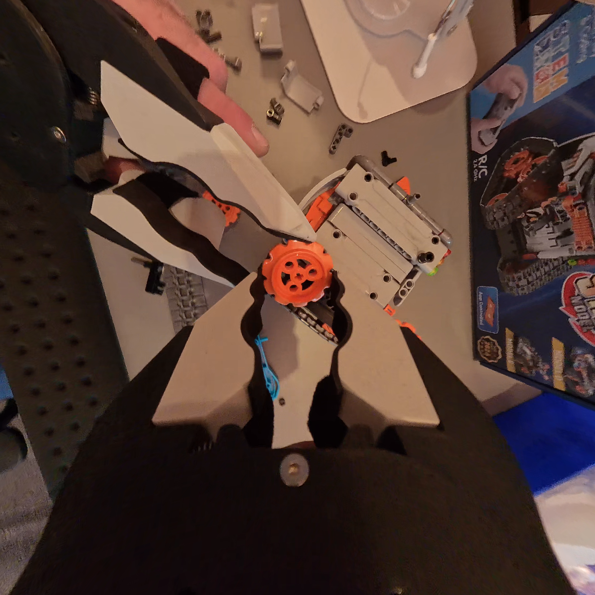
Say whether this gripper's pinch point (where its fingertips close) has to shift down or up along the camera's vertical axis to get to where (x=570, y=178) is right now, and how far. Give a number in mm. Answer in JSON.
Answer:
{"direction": "up", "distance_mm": 82}

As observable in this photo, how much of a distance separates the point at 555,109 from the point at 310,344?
0.302 m

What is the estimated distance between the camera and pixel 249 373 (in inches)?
2.90

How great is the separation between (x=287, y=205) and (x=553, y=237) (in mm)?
248

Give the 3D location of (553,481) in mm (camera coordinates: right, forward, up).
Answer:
(233, 228, -168)

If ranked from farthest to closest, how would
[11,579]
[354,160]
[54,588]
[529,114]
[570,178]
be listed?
[11,579]
[529,114]
[570,178]
[354,160]
[54,588]

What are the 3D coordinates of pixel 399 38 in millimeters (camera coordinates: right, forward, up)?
(109, 266, 276)

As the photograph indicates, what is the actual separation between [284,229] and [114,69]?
0.082 m

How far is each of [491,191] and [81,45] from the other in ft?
1.101

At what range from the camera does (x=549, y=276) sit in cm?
22.4

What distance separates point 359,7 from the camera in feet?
0.838

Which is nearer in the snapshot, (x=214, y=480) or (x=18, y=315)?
(x=214, y=480)

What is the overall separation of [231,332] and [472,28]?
1.390 ft

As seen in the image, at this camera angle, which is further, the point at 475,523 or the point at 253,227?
the point at 253,227

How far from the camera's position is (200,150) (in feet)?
0.332

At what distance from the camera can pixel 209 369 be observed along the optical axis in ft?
0.246

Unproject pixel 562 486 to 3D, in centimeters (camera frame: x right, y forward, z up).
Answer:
(24.6, 23.2, -17.5)

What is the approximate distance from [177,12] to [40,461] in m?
0.383

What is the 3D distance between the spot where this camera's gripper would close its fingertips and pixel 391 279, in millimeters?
73

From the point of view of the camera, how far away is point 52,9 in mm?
81

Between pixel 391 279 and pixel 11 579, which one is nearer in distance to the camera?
pixel 391 279

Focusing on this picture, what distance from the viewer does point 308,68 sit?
262 mm

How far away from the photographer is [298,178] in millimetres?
273

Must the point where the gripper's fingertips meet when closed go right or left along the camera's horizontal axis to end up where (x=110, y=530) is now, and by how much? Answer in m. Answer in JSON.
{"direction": "left", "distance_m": 0.032}

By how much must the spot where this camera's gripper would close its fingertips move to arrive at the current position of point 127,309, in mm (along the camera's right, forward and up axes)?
(-181, 113, -28)

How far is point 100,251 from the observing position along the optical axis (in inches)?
10.10

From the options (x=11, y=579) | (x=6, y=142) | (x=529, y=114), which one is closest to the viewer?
(x=6, y=142)
